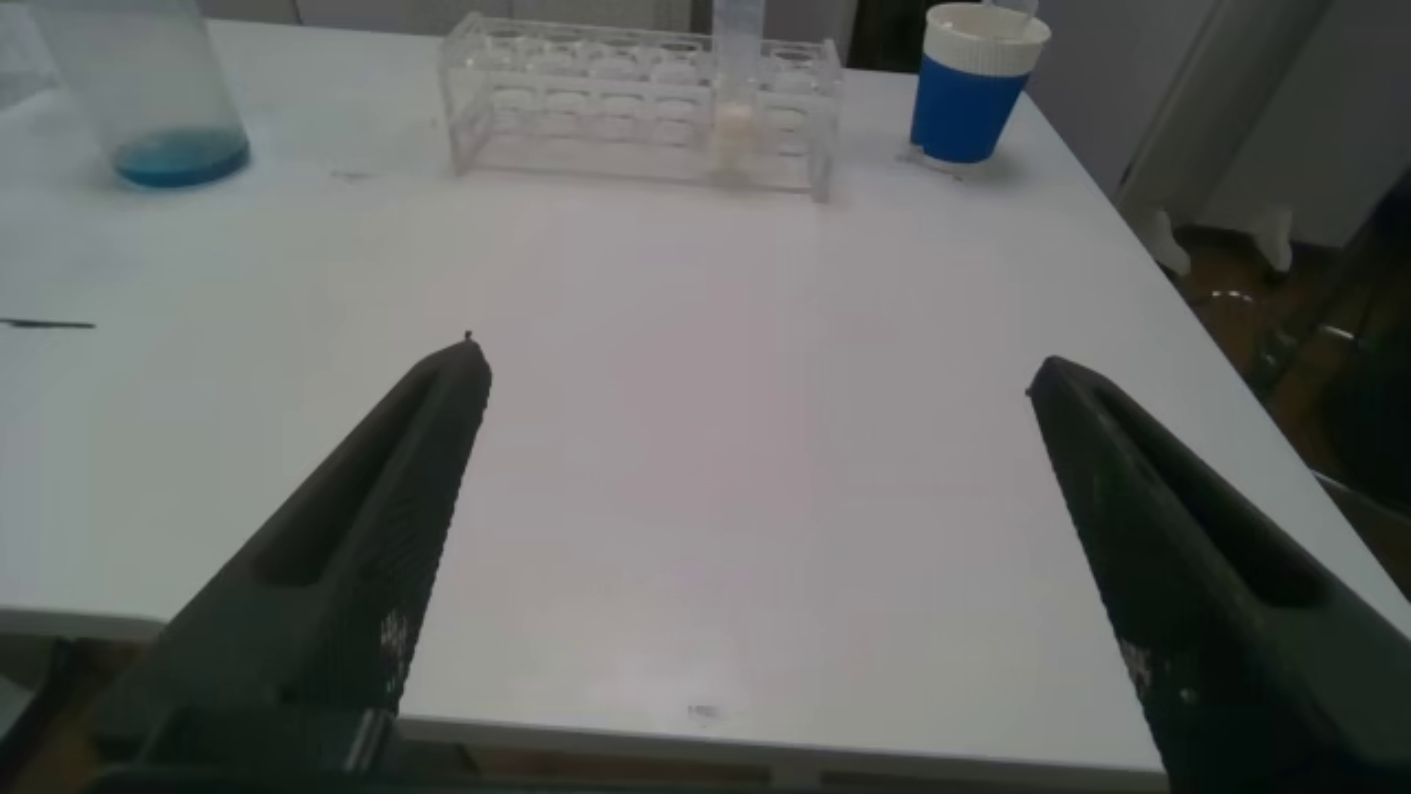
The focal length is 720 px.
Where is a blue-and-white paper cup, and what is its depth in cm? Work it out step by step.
Location: (982, 40)
Opposite edges: (920, 81), (1019, 94)
Span in the image = sqrt((1019 - 920)^2 + (94 - 81)^2) = 100 px
Actual span ≈ 6.3 cm
Distance = focal length * actual span / span in the image = 720 * 6.3 / 100 = 45.4 cm
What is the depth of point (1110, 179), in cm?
151.4
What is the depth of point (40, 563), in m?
0.24
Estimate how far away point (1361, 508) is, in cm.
119.0
